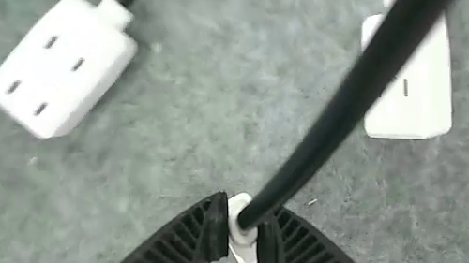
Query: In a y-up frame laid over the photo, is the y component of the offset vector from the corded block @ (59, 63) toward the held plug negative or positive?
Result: Negative.
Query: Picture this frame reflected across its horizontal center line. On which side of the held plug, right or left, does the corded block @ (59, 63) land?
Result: Left.
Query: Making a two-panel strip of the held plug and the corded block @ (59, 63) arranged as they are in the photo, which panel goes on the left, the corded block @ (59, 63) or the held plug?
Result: The corded block.
